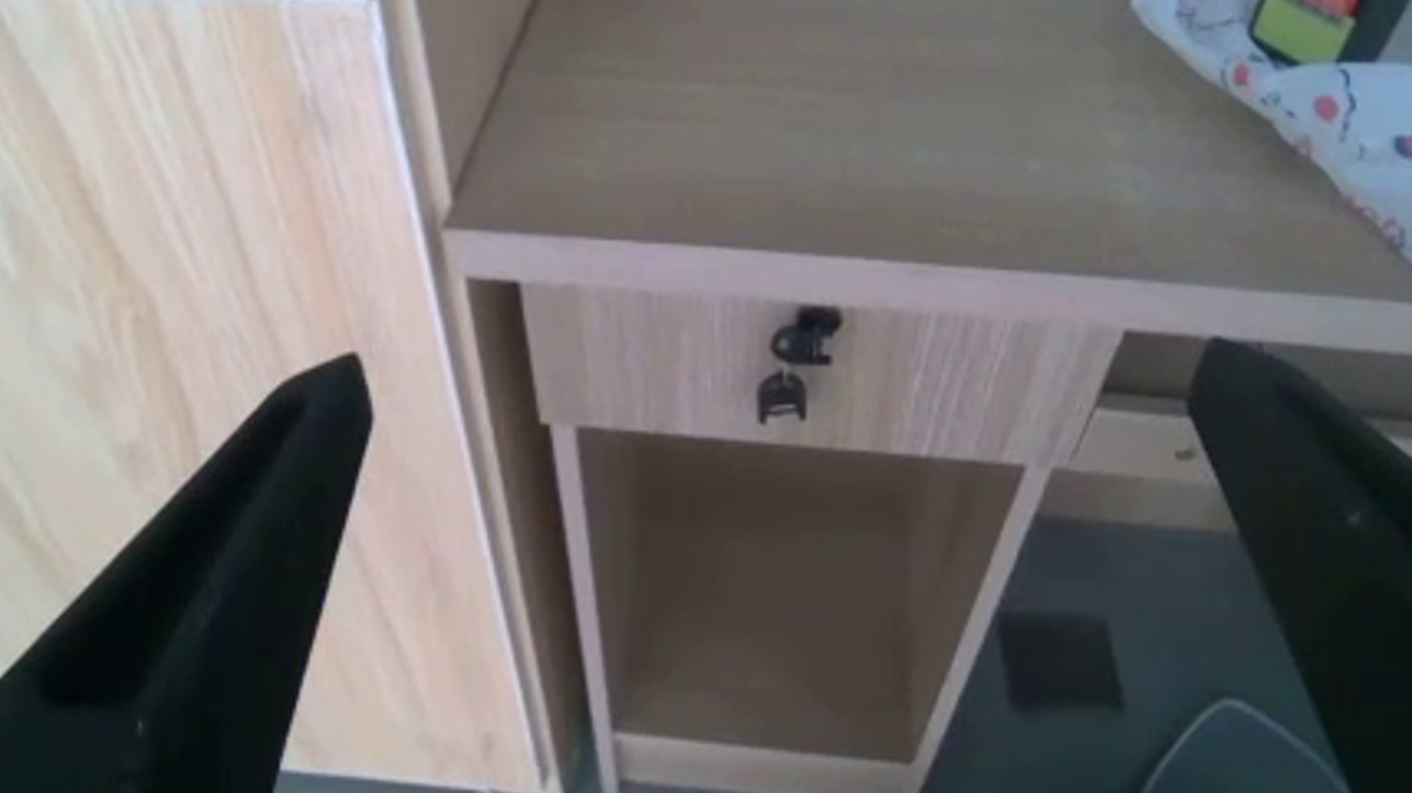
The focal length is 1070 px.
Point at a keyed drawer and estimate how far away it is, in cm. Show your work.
Pixel: (962, 389)
Endpoints: (533, 352), (1094, 399)
Size in pixels = sqrt((1094 - 533)^2 + (399 - 352)^2) = 563 px
True size ≈ 29.3 cm
Depth = focal length * true size / size in pixels = 1070 * 29.3 / 563 = 55.7 cm
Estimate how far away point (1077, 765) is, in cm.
107.7
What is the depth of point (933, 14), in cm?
61.7
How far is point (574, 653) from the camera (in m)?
0.95
